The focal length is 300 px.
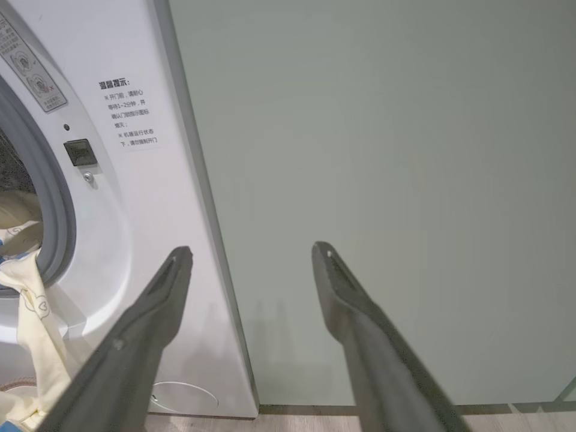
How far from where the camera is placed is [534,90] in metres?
0.205

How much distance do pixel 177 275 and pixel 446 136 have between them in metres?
0.211

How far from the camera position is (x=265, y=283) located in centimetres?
29.3

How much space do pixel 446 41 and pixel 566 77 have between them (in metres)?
0.089

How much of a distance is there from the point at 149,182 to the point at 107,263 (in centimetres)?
13.8

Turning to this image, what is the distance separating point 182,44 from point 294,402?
0.465m

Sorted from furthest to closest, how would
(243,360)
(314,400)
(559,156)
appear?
(314,400) → (243,360) → (559,156)

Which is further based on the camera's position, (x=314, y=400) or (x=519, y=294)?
(x=314, y=400)

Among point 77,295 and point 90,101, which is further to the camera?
point 77,295

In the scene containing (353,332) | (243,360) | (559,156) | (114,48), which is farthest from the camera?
(243,360)

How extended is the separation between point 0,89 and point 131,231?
15.4 cm

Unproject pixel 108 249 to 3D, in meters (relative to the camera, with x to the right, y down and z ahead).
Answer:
(-0.191, 0.036, 0.291)

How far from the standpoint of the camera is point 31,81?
0.654 ft

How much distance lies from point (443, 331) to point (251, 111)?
12.25 inches

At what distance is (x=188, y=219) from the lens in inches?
9.87

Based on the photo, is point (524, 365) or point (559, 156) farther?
point (524, 365)

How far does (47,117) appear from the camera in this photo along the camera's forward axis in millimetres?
215

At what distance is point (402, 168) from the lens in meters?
0.231

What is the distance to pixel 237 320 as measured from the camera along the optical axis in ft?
1.111

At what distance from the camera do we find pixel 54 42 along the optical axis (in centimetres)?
17.1

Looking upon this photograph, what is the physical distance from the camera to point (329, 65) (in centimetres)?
19.0

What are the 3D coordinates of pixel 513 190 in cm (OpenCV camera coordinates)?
(17.6, -2.0, 24.6)

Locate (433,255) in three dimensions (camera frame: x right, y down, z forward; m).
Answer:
(0.130, 0.036, 0.279)
